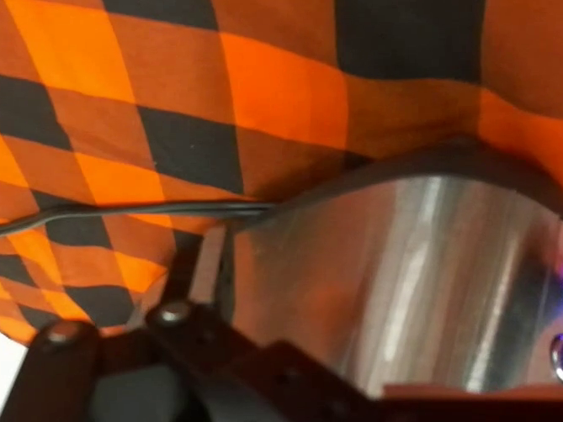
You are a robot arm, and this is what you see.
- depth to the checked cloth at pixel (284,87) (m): 0.211
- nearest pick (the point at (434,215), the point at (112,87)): point at (434,215)
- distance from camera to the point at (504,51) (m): 0.156
